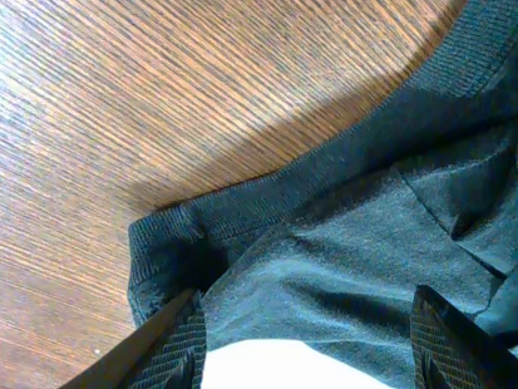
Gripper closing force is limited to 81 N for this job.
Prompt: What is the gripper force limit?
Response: 81 N

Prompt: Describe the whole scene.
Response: A dark teal piece of fabric lies crumpled on a brown wood-grain surface, with a ribbed band along one edge. Two dark gripper fingers reach in from the bottom corners, and a bright white area shows between them at the bottom.

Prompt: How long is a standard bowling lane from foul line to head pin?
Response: 60 feet, about 18.3 m

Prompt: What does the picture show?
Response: It shows a close view of rumpled dark teal cloth on a wooden surface, with gripper fingers at the bottom.

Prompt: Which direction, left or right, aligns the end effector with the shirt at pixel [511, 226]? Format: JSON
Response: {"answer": "right"}

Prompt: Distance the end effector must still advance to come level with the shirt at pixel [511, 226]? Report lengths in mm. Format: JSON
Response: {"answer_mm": 42}

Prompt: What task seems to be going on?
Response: The gripper seems to be handling a piece of cloth, perhaps to fold or straighten it.

